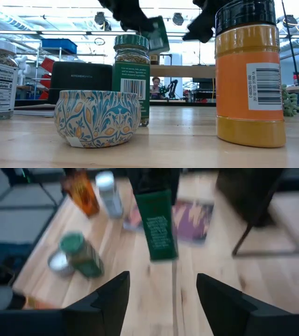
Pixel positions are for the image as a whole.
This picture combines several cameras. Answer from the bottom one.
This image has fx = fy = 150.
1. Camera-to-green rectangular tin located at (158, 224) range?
13.1 centimeters
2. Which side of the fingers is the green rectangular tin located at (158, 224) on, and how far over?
0.4 centimeters left
